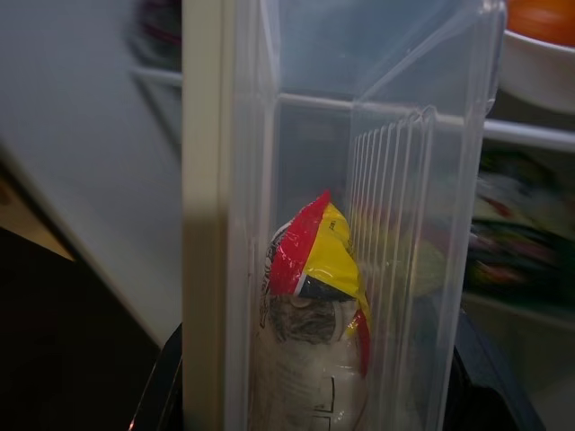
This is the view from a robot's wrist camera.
What depth would a depth sensor at the camera report for point <312, 333> in cm?
about 8.4 centimeters
how far away is point <312, 333> from point <334, 354>
Measure in cm.
about 0.7 centimeters
the depth at point <331, 352> in cm?
about 8.2 centimeters
closer one? point <467, 379> / point <506, 236>
point <467, 379>
